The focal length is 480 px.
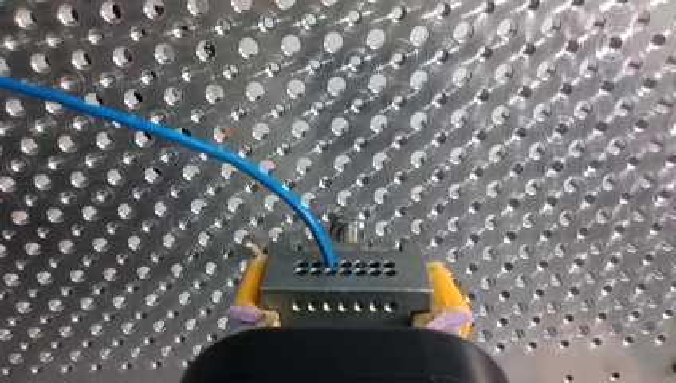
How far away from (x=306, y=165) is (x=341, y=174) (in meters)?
0.019

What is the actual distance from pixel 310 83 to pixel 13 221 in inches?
7.24

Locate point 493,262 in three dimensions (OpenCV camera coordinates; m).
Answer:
(0.089, 0.033, 0.277)

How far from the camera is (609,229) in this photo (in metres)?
0.267

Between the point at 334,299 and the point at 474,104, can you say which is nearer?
the point at 334,299

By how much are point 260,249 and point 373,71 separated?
11.5cm

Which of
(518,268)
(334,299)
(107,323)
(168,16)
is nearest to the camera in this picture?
(334,299)

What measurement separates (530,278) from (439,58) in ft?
0.461

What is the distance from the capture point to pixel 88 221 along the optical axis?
26.8 centimetres

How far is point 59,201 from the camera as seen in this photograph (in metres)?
0.263

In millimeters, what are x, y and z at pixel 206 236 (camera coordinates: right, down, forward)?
(-76, 18, 274)

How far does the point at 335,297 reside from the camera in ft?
0.411

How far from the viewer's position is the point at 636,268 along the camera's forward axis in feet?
0.912

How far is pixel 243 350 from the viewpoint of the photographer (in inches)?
3.39

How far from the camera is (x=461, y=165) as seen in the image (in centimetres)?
25.1

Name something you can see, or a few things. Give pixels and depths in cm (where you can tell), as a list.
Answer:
- grey metal connector (343, 280): 12.6 cm
- blue cable (200, 142)

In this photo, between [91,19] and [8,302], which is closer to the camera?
[91,19]

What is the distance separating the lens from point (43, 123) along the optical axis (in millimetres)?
245
